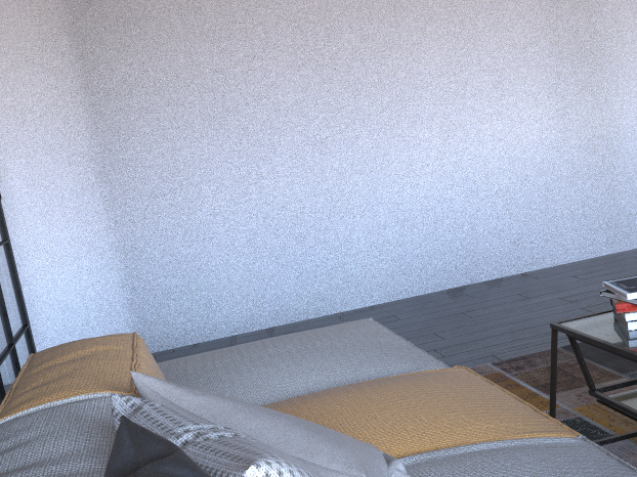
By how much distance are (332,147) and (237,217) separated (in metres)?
0.67

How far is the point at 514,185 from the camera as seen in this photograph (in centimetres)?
543

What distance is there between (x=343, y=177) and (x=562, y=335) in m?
1.79

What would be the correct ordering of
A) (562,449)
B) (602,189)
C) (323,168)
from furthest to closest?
(602,189), (323,168), (562,449)

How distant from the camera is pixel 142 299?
505 cm

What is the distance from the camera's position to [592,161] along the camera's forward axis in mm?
5511

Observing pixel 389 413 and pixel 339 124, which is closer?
pixel 389 413

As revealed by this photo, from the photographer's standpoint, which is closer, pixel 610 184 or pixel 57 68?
pixel 57 68

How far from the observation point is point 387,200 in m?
5.28

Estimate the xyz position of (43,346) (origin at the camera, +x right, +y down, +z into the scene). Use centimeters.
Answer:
(-151, 59, 497)

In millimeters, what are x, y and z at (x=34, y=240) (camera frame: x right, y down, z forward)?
(-1534, 10, 4918)

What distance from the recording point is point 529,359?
140 inches

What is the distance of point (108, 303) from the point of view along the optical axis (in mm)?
5014

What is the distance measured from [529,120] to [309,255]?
1539 mm

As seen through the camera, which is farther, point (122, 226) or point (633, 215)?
point (633, 215)

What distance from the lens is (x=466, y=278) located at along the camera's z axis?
541 cm

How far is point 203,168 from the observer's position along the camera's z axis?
5066 millimetres

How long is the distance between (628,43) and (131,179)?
120 inches

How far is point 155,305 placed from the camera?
5.06 metres

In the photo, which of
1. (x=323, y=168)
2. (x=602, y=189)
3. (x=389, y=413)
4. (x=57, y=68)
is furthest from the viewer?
(x=602, y=189)

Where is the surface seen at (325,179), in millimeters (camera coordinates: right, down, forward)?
(38, -334, 5204)

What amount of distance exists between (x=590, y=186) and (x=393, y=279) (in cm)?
134

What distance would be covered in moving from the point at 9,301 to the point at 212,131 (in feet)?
5.72
